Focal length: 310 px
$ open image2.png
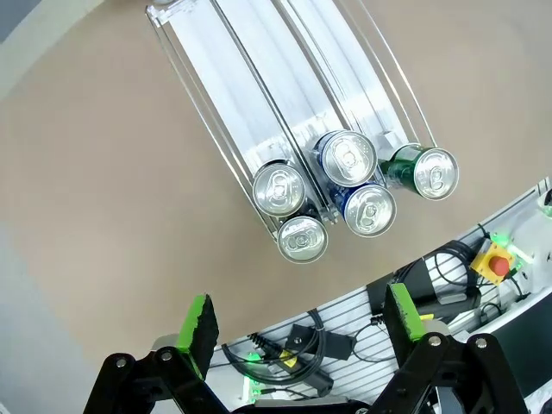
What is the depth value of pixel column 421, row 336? around 9.7 cm
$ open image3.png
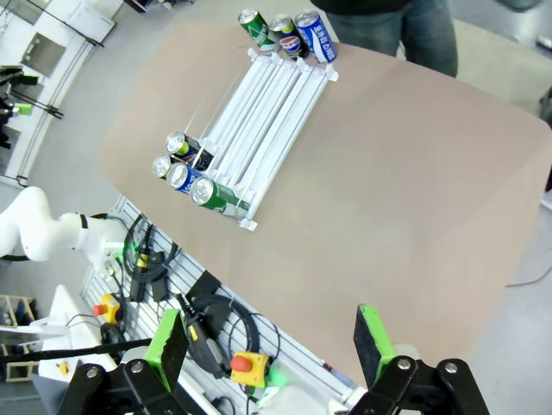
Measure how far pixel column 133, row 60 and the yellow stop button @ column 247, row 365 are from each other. around 305.6 cm
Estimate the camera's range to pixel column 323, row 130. around 61.1 cm
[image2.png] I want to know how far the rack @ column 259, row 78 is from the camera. around 38.8 cm
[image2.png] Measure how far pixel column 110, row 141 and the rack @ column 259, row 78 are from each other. around 24.0 cm
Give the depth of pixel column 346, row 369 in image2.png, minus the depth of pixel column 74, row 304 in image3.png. -33.2 cm
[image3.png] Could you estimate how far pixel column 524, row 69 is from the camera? around 117.6 cm
